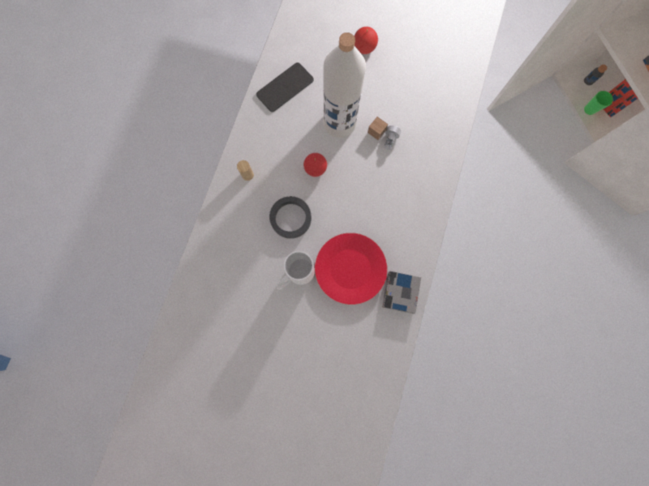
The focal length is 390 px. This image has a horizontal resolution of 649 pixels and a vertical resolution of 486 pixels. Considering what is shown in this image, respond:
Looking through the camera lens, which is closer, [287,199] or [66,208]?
[287,199]

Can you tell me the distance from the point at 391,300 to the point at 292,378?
0.293 m

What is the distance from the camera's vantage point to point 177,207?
5.278ft

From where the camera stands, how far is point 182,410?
0.891m

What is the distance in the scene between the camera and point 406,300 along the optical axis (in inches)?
35.99

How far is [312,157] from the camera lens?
954 mm

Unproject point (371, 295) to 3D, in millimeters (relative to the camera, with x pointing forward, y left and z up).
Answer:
(925, -111, -124)

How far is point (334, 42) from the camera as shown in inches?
42.41

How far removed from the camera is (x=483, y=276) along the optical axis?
1.560 m

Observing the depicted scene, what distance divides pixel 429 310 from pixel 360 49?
97.9cm

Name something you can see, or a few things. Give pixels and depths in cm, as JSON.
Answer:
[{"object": "box", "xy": [401, 292], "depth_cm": 91.7}, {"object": "cylinder", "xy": [245, 170], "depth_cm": 94.0}, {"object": "bolt", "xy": [392, 135], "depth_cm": 99.3}, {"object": "mug", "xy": [297, 269], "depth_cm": 95.1}]

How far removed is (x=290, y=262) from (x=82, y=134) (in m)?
1.316

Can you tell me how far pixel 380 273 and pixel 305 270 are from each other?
181 mm

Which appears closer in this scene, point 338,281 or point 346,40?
point 346,40

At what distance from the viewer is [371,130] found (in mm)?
996

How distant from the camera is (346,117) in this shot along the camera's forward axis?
0.922 metres

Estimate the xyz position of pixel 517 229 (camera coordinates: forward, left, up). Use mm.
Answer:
(1598, -791, 55)
